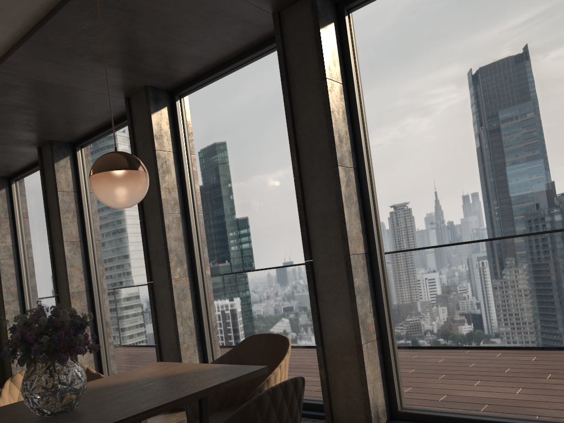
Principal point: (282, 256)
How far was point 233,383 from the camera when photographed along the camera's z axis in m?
1.93

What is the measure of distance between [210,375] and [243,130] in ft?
8.67

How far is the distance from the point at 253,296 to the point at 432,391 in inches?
66.0

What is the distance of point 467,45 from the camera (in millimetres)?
2956

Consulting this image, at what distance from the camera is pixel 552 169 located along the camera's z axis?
8.90 ft

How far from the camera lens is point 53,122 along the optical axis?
5.13m

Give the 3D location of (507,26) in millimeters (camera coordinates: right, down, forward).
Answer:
(1303, -1328, 2809)

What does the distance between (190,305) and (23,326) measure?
2926 mm

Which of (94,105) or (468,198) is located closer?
(468,198)

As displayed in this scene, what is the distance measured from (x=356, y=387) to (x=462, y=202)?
1.40 meters

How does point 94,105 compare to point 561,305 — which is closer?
point 561,305

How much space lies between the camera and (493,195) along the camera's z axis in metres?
2.92

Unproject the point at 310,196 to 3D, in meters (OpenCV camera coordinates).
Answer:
(0.20, -0.42, 3.44)

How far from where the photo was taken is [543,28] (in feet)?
8.85

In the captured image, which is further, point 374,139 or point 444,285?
point 374,139

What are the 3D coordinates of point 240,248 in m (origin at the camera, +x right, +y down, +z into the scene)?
(-0.36, -0.07, 4.28)

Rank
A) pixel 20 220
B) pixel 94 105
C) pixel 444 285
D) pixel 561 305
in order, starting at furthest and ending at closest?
1. pixel 20 220
2. pixel 94 105
3. pixel 444 285
4. pixel 561 305

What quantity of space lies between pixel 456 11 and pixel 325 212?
1480mm

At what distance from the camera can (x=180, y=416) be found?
427cm

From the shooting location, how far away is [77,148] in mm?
5878

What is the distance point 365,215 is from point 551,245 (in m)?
1.18

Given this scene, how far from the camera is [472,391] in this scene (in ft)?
10.1

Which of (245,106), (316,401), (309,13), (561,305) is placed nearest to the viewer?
(561,305)
